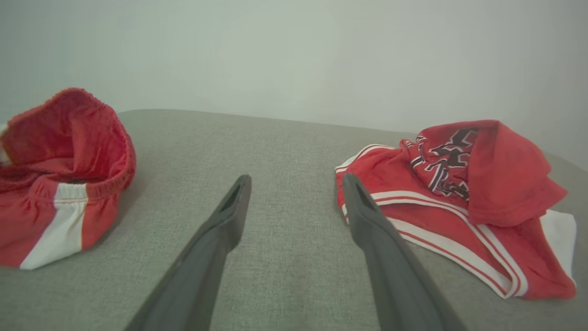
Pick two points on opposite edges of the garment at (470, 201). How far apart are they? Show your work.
True size ≈ 14.6 cm
Opposite edges: (442, 255), (509, 128)
Size in the image = sqrt((509 - 442)^2 + (255 - 128)^2) = 144 px
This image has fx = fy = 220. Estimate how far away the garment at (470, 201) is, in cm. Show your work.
Depth = focal length * true size / size in the image = 220 * 14.6 / 144 = 22.3 cm
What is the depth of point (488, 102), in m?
0.637
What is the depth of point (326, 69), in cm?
59.7
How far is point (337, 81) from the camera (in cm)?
61.3
